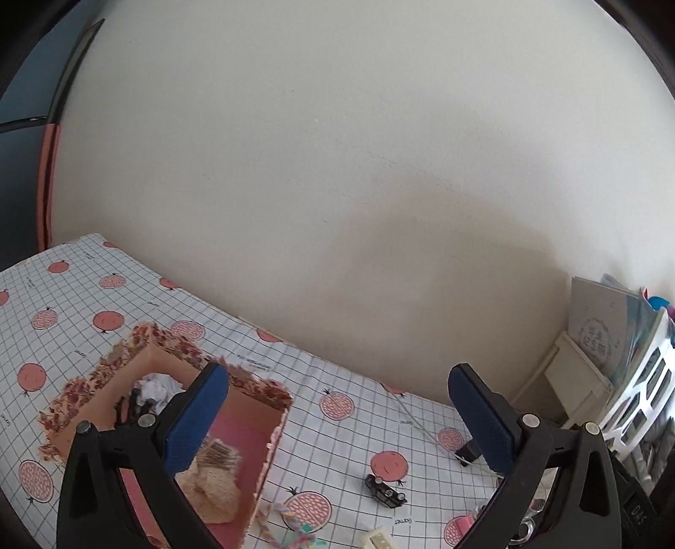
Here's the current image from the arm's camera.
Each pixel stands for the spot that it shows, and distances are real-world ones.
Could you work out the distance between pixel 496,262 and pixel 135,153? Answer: I get 986 mm.
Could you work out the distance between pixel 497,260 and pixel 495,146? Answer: I get 232 mm.
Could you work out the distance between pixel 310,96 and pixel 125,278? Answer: I get 586 mm.
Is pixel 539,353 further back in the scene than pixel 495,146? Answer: Yes
